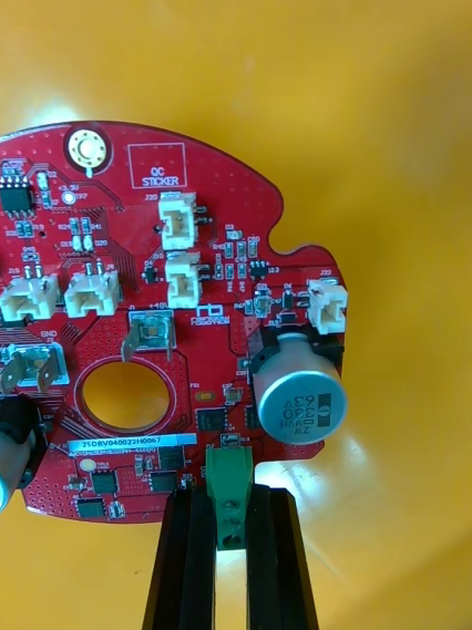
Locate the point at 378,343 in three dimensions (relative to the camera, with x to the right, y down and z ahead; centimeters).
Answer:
(4.0, 0.8, 12.4)

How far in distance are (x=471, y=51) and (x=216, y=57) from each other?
2.41 inches

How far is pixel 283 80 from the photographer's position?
0.10 m

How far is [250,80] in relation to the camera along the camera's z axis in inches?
3.99

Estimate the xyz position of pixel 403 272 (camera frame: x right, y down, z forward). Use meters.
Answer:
(0.046, -0.011, 0.117)

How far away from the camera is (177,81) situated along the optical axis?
10.1 cm

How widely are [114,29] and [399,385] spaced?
0.12 metres

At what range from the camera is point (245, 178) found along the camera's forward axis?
0.08 metres

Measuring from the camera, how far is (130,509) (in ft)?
0.36

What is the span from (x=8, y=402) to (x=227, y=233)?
0.198 feet

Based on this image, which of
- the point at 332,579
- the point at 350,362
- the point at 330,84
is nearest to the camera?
the point at 330,84

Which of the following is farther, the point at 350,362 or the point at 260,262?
the point at 350,362

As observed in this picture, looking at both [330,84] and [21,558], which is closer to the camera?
[330,84]

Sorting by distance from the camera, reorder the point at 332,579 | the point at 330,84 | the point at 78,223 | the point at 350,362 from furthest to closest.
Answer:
the point at 332,579 > the point at 350,362 > the point at 330,84 > the point at 78,223

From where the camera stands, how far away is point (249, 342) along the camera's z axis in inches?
3.74

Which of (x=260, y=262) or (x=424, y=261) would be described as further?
(x=424, y=261)

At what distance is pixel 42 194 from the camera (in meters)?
0.08

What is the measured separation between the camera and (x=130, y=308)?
3.56 inches

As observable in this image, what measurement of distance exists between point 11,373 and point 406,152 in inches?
4.16

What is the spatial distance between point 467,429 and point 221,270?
0.10 m

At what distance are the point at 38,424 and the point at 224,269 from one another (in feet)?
0.18

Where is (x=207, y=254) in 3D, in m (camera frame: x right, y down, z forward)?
(-0.006, -0.012, 0.087)

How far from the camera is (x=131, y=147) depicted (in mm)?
77
